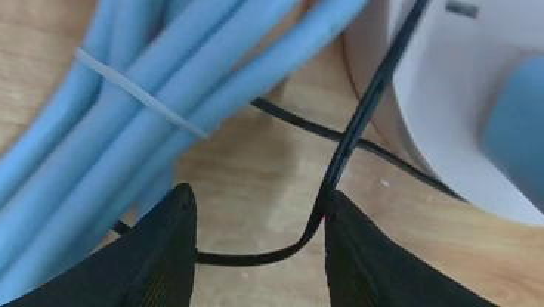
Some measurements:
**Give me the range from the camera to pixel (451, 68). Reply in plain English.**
Its depth is about 137mm.

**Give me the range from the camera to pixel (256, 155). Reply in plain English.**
Its depth is about 165mm.

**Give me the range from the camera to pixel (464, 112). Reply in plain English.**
Its depth is about 140mm.

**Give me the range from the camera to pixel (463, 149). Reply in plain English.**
Its depth is about 143mm.

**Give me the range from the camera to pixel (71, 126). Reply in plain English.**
Its depth is about 141mm.

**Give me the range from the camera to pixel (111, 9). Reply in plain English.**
Its depth is about 130mm.

